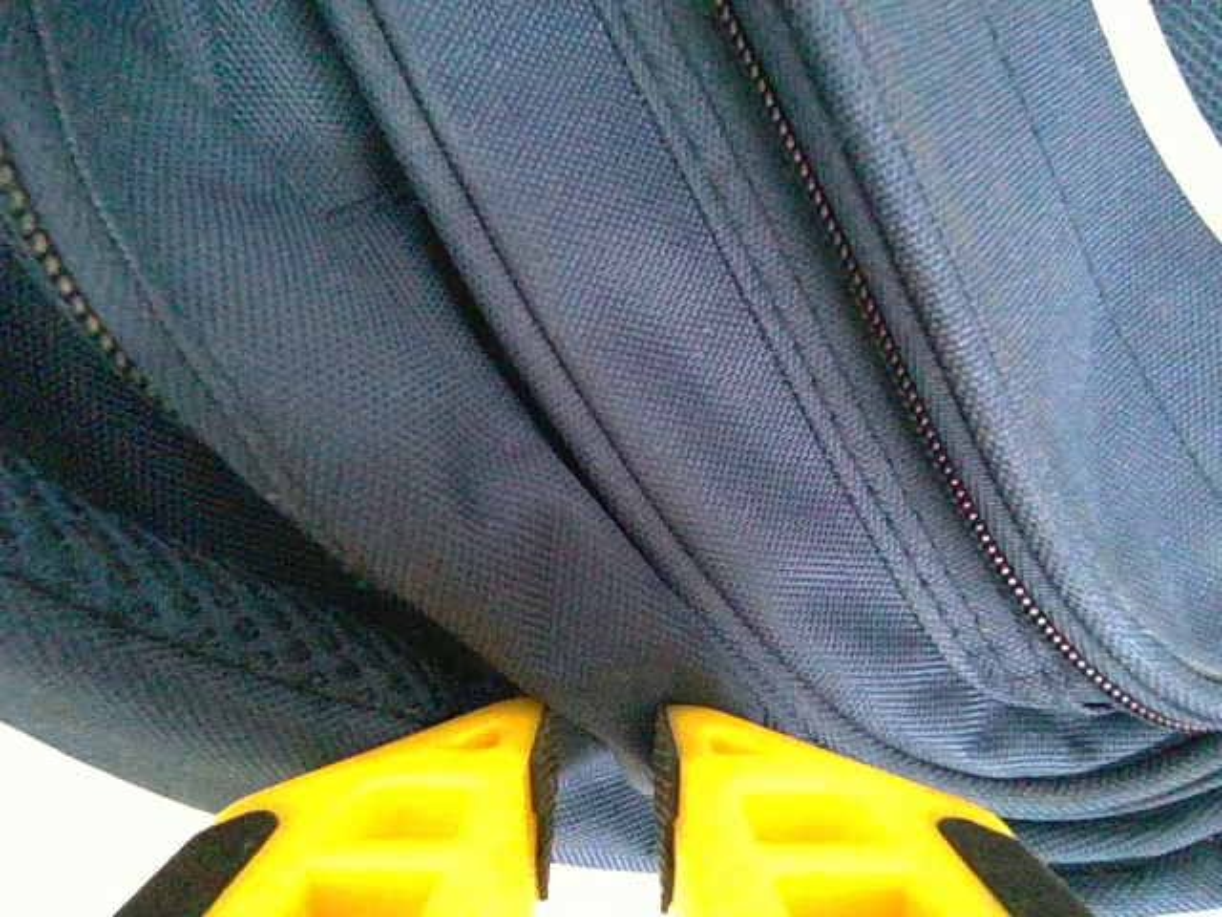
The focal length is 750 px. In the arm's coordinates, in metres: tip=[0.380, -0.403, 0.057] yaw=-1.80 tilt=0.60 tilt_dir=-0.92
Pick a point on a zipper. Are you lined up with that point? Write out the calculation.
Zipper: pixel (1083, 667)
Going straight down, the gripper lands at: (604, 739)
Gap right in the picture ≈ 0.065 m
Gap up in the picture ≈ 0.006 m
Picture right, in the arm's axes = (cos(yaw), sin(yaw)) = (cos(-1.80), sin(-1.80)) = (-0.227, -0.974)
Picture up, in the arm's axes = (-sin(yaw), cos(yaw)) = (0.974, -0.227)
Move = gap right · picture right + gap up · picture up = 0.065 · (-0.227, -0.974) + 0.006 · (0.974, -0.227) = (-0.009, -0.065) m
Target = tip + move = (0.380, -0.403) + (-0.009, -0.065) = (0.371, -0.468) m
Length of the move = √((-0.009)² + (-0.065)²) = 0.066 m
Lined up (within 0.02 m)? 0.066 ≥ 0.02, so no
